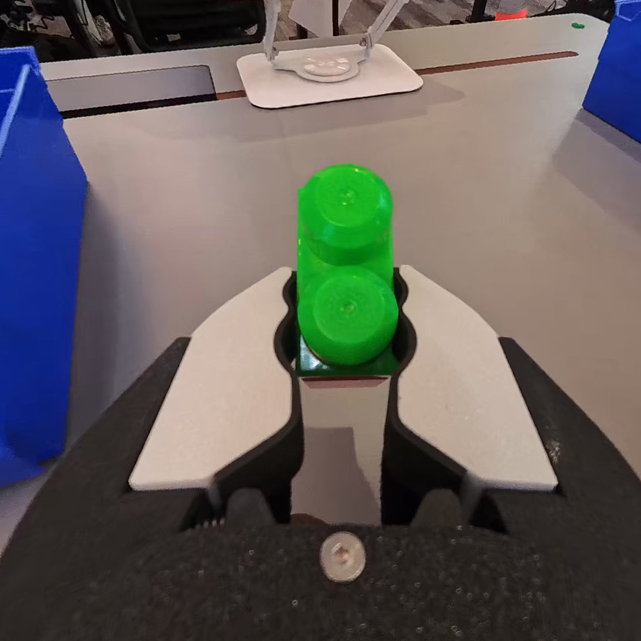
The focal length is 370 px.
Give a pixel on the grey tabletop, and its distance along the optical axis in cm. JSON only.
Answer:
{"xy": [529, 286], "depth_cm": 26.0}

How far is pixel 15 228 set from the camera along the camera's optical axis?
19.9cm

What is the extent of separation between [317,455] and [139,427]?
0.465 ft

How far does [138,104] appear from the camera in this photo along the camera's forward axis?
0.450 m

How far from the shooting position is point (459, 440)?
6.8 centimetres

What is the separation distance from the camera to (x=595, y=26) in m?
0.576

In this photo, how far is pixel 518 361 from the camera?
0.272ft

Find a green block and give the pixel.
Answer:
[344, 262]

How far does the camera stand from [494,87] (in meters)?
0.448

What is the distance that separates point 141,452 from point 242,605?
0.111 feet

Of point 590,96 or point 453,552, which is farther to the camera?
point 590,96

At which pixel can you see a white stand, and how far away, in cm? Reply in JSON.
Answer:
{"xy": [332, 71], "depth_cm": 46.1}

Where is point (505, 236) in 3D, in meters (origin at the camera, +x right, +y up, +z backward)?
(0.154, 0.070, -0.291)

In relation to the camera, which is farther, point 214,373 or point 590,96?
point 590,96

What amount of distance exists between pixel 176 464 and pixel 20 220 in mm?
206

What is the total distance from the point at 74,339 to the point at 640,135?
553mm

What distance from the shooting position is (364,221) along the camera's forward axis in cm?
9.9

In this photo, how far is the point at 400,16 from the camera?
274.1cm

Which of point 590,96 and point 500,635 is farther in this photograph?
point 590,96

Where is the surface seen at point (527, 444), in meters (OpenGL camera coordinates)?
(0.038, -0.022, -0.066)
